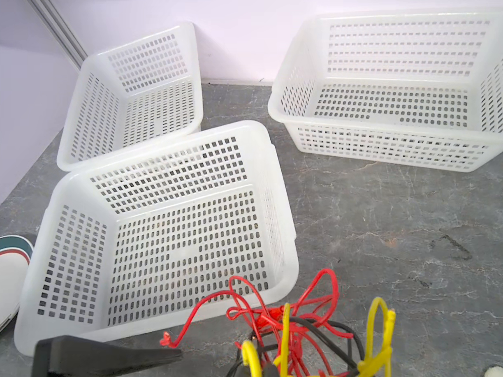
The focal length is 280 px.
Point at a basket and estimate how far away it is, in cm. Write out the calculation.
Pixel: (416, 89)
Endpoints: (410, 14), (412, 165)
Size in pixels = sqrt((412 - 410)**2 + (165 - 14)**2) = 151 px
True size ~ 25.1 cm
Depth = focal length * true size / size in pixels = 280 * 25.1 / 151 = 46.5 cm
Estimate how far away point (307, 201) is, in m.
0.456
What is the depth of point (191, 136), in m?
0.427
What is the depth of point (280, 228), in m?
0.325
